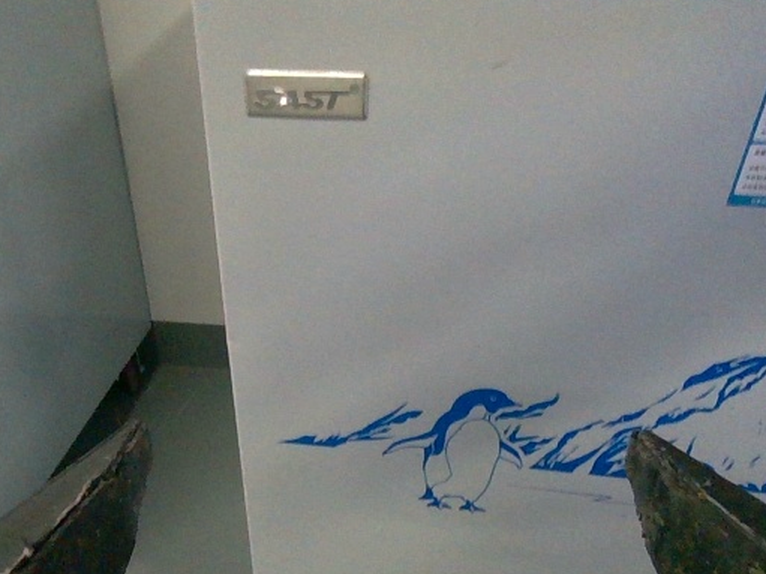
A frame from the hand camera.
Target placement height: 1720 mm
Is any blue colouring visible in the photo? Yes, blue colouring is visible in the photo.
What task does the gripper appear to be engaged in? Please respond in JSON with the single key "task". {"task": "approaching or facing a large pale panel, with nothing held between the jaws"}
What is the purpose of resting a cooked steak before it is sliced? Resting a cooked steak helps it retain its juices when it is sliced.
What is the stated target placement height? The stated target placement height is 1720 mm.
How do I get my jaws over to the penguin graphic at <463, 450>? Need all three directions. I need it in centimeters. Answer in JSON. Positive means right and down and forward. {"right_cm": 9.1, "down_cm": 24.5, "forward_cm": 27.1}
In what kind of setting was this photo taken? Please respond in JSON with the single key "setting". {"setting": "indoors, with a wall and floor visible on the left"}
